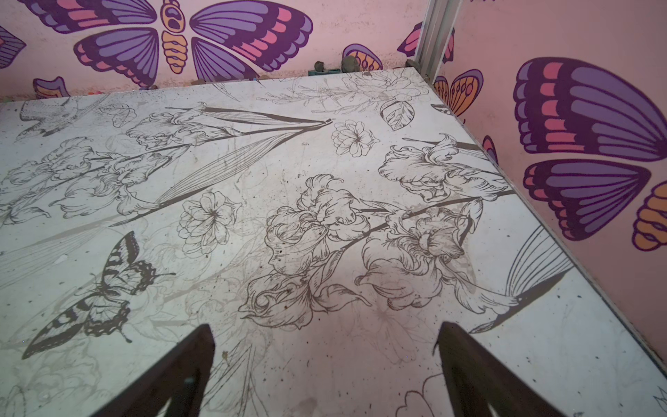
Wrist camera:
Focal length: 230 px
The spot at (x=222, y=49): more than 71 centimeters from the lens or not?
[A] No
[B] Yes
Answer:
A
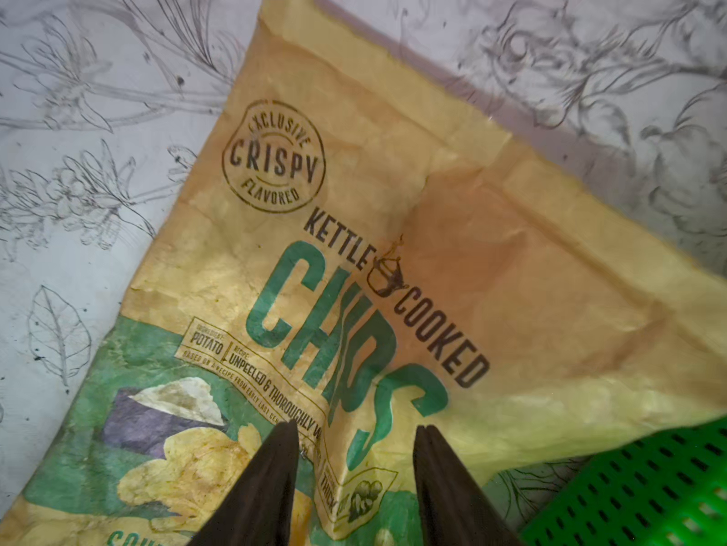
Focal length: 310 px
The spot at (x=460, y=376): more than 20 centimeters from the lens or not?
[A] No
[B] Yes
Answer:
A
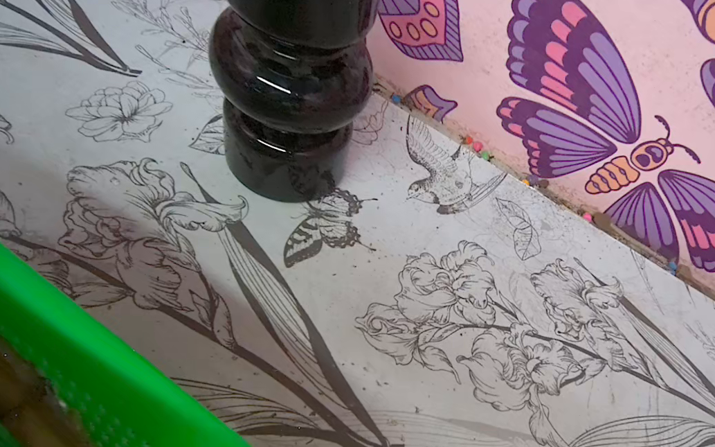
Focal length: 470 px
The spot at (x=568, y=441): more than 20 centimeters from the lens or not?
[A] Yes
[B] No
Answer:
A
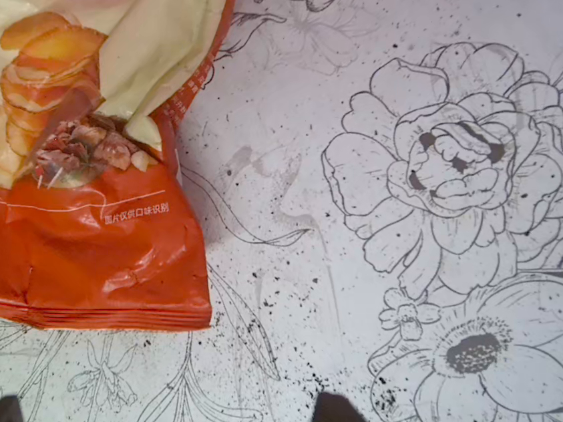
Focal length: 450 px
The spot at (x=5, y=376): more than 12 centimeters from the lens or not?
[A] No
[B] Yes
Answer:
B
